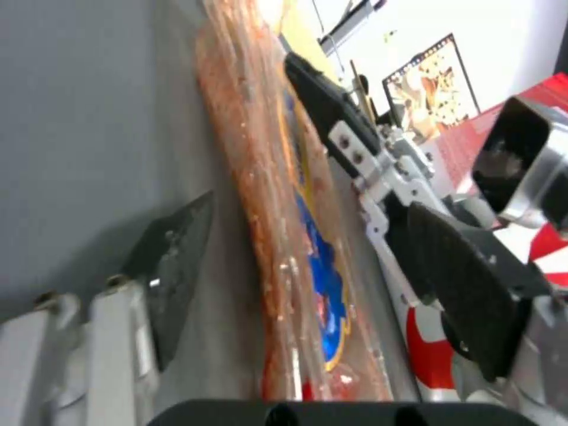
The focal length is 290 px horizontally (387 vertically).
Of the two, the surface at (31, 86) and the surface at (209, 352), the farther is the surface at (209, 352).
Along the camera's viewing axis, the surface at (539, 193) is 0.142m out.
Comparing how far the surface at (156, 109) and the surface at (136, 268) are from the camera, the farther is the surface at (156, 109).
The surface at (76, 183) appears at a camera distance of 0.094m.
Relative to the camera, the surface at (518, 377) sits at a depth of 0.074m.
